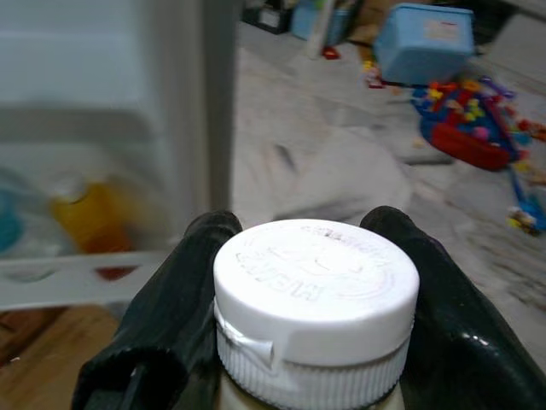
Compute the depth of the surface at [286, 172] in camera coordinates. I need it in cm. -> About 100.3 cm
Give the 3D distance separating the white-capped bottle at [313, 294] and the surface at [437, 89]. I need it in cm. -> About 143.7 cm
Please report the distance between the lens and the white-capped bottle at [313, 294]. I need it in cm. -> About 5.7 cm
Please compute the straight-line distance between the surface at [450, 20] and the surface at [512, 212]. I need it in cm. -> About 67.3 cm
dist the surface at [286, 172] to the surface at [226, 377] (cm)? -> About 94.9 cm
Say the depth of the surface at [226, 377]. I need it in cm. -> About 6.3 cm
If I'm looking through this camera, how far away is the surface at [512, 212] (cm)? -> About 102.5 cm
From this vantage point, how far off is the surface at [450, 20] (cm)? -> About 115.9 cm
